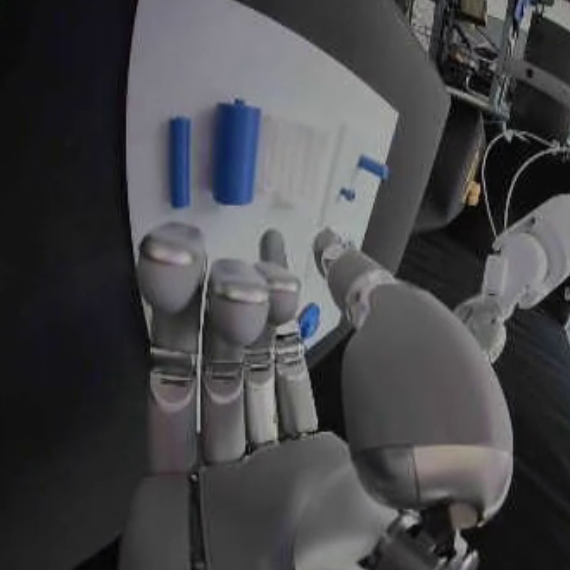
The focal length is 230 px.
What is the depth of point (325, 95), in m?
0.21
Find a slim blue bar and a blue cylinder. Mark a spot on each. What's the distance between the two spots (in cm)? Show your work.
Slim blue bar: at (180, 128), depth ≈ 12.6 cm
Blue cylinder: at (237, 125), depth ≈ 14.0 cm
Difference across the image ≈ 3.8 cm
Depth difference = 14.0 - 12.6 = 1.4 cm
Straight-line distance = √(difference across the image² + depth difference²) = √(3.8² + 1.4²) = 4.0 cm
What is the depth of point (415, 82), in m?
0.34
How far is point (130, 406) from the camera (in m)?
0.19
